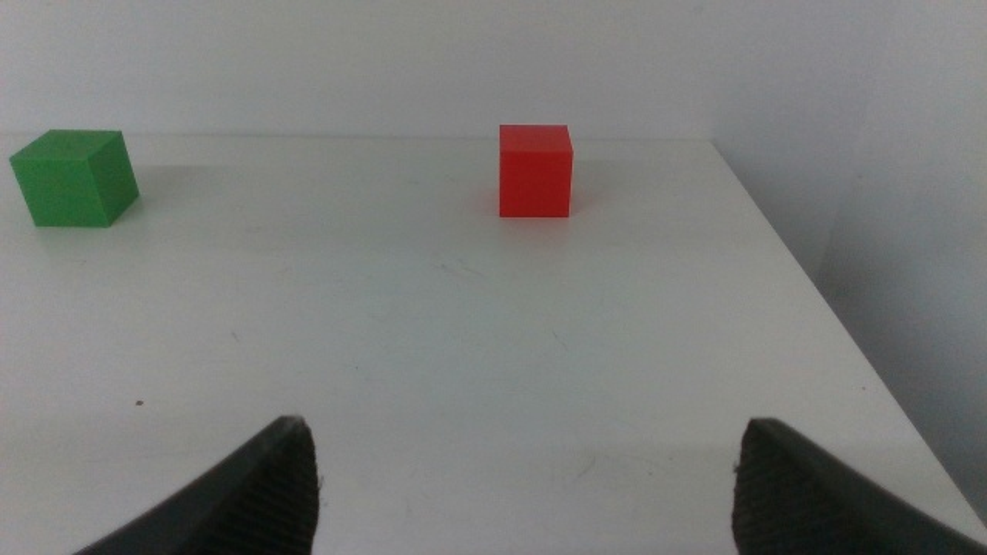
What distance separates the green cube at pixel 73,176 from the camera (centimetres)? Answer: 46.1 centimetres or so.
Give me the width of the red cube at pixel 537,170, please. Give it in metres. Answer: Somewhere near 0.049 metres.
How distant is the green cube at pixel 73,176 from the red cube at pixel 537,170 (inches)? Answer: I'd say 12.1 inches.
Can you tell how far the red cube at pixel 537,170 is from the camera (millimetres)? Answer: That's 474 millimetres.
